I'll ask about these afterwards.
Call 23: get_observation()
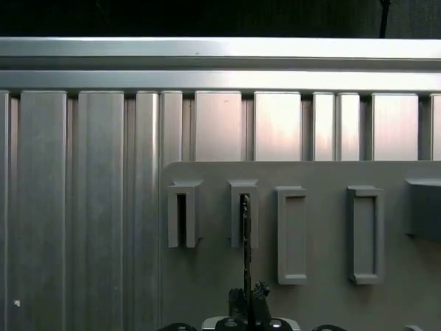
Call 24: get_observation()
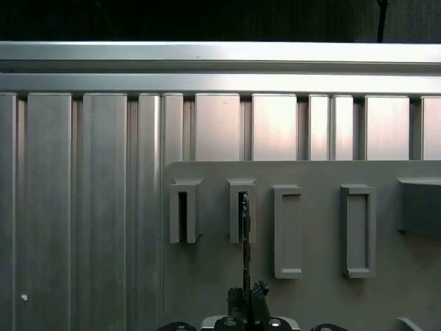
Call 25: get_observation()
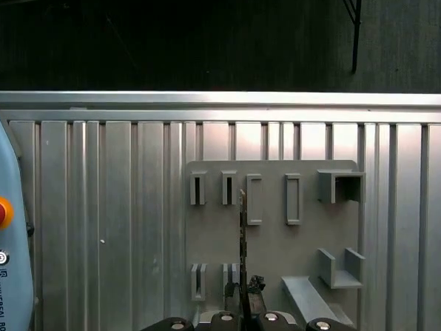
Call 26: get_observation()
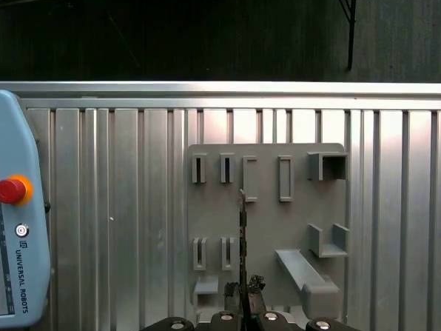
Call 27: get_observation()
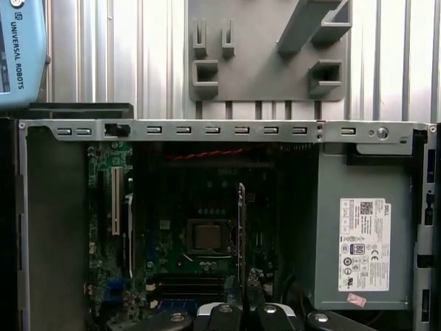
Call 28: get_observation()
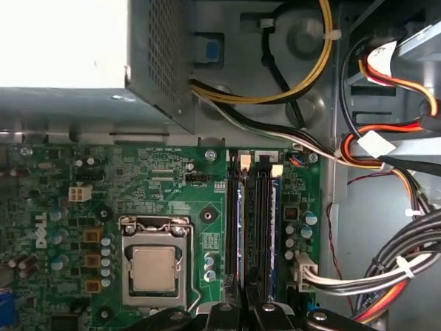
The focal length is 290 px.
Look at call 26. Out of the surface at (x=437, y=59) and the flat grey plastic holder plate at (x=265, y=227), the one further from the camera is the surface at (x=437, y=59).
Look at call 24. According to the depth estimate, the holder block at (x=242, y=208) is 0.182 m from the camera.
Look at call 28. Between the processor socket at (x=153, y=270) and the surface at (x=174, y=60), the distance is 0.144 m.
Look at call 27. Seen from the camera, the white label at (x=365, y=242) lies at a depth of 0.238 m.
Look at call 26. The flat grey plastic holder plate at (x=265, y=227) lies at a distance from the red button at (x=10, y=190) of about 0.309 m.
